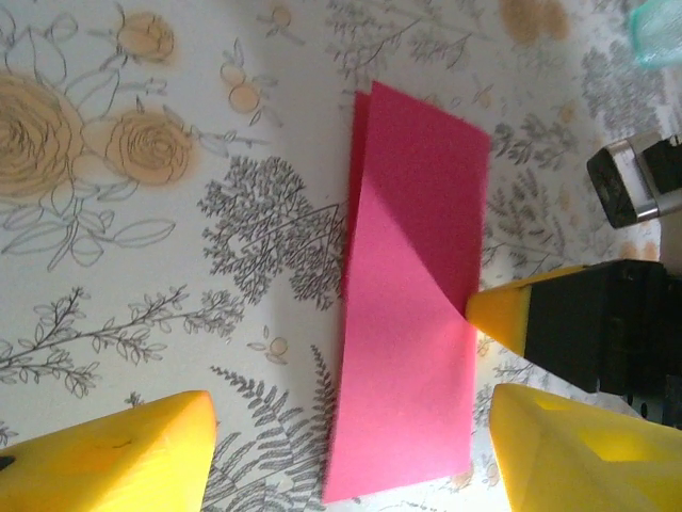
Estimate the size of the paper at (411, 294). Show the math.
Real size ≈ 19.3 cm
Endpoints: (396, 486), (427, 104)
Size in the image = √((427 − 396)² + (486 − 104)²) = 383 px
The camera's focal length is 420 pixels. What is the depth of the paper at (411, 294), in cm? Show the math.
Distance = focal length × real size / size in the image = 420 × 19.3 / 383 = 21.2 cm
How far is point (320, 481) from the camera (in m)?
0.181
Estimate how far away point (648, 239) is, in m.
0.366
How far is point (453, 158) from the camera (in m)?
0.226
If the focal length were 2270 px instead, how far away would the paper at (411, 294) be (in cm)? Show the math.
Distance = focal length × real size / size in the image = 2270 × 19.3 / 383 = 114.4 cm
